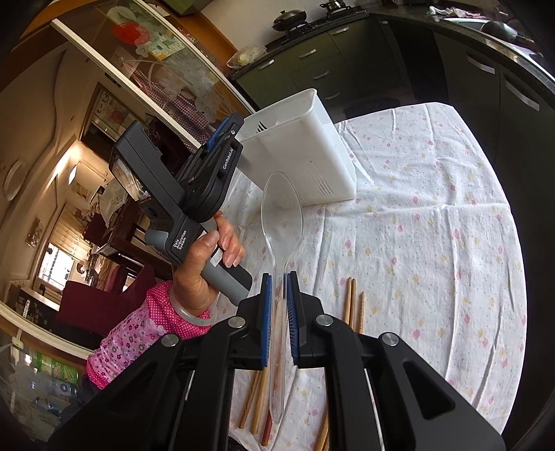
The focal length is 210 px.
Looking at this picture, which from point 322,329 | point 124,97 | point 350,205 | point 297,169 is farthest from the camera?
point 124,97

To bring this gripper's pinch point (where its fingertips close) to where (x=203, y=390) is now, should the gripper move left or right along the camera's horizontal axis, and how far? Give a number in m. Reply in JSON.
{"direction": "left", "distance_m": 0.022}

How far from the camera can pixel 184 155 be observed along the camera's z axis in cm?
158.9

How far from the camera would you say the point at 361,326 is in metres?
0.20

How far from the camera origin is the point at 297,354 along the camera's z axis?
6.6 centimetres

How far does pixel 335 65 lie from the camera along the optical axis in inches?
49.66

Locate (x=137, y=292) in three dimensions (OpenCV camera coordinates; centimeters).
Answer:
(-96.0, 44.6, 121.6)

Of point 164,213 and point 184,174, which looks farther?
point 184,174

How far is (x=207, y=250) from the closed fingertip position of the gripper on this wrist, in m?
0.09

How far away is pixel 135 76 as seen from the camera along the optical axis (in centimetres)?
75.1

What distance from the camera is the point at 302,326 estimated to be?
0.08 m

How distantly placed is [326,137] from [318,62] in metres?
1.61

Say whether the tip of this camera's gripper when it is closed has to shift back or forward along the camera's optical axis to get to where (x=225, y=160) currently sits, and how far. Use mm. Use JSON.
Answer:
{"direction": "forward", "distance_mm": 50}

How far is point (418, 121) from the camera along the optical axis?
11.22 inches

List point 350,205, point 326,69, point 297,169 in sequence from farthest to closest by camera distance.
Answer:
point 326,69 > point 350,205 > point 297,169

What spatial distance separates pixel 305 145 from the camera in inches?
8.86

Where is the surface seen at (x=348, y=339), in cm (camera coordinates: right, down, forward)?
(2.6, 3.9, 6.6)

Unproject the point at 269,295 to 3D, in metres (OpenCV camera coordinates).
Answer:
(-0.003, 0.033, 0.103)

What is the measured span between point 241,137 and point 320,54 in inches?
61.18

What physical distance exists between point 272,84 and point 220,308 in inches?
69.65

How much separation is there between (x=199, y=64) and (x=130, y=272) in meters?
2.09

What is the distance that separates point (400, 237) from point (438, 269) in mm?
64

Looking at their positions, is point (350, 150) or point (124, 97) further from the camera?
point (124, 97)

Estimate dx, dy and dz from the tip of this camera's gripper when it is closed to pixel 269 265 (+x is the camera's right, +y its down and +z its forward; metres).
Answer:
(-0.010, 0.021, 0.200)

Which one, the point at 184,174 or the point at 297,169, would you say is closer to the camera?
the point at 184,174

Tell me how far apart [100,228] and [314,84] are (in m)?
3.01

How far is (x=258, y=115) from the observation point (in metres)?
0.26
